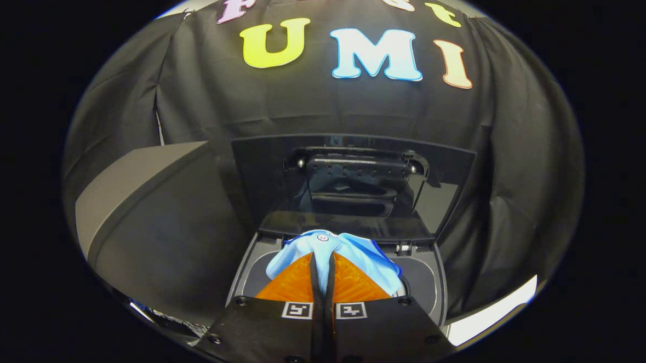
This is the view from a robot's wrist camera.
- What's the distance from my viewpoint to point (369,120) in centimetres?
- Approximately 65.3 centimetres
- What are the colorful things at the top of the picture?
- They are large cutout letters.
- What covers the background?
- Black fabric curtains
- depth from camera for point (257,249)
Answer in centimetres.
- Approximately 30.7 centimetres
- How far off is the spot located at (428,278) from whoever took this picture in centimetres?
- Approximately 22.1 centimetres
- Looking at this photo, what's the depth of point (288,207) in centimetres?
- Approximately 28.9 centimetres
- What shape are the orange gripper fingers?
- Roughly triangular
